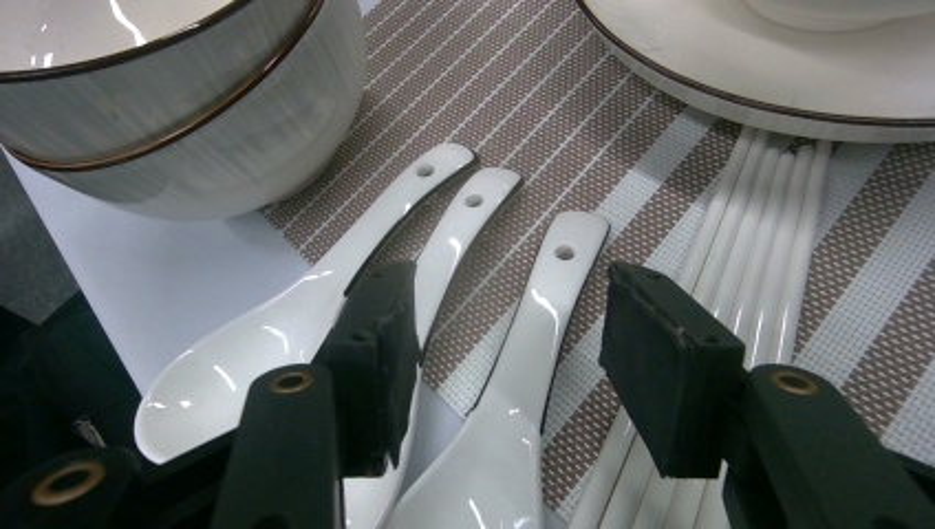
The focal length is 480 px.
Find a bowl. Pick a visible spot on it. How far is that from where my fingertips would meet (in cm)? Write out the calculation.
Where the fingertips would meet: pixel (504, 292), depth ≈ 11.2 cm
Bowl: pixel (245, 155), depth ≈ 13.3 cm
Ahead = object depth - fingertip depth = 13.3 - 11.2 = 2.1 cm
Right of the fingertips ≈ -7.0 cm
Down from the fingertips ≈ -3.7 cm
Distance = sqrt(ahead^2 + right^2 + down^2) = sqrt(2.1^2 + (-7.0)^2 + (-3.7)^2) = 8.2 cm
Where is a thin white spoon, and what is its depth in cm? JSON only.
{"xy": [371, 492], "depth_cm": 12.3}
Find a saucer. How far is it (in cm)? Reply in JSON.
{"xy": [825, 84], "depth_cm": 14.5}
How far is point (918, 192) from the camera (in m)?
0.134
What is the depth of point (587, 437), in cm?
12.7
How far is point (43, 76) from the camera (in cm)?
9.8
